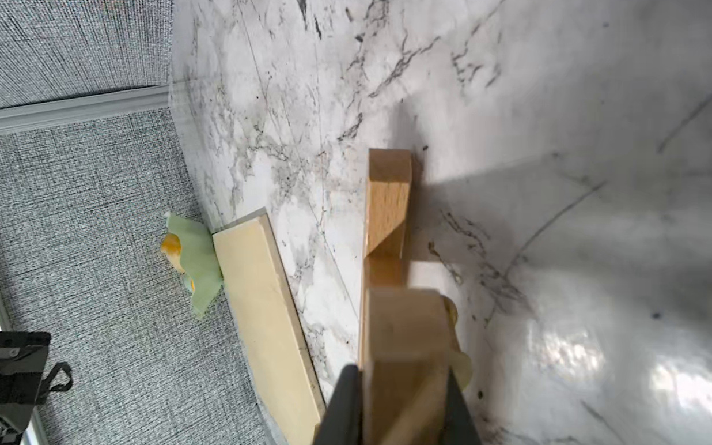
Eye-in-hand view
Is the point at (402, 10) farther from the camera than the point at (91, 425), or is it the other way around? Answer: The point at (91, 425), by depth.
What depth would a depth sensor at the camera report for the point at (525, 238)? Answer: It's roughly 0.098 metres from the lens.
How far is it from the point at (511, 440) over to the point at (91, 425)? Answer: Just about 1.019 metres.
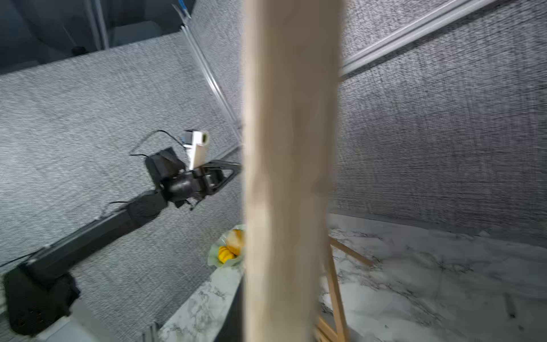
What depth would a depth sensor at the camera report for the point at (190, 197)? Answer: It's roughly 0.431 metres from the lens.
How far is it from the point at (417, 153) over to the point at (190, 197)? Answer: Just about 0.550 metres.
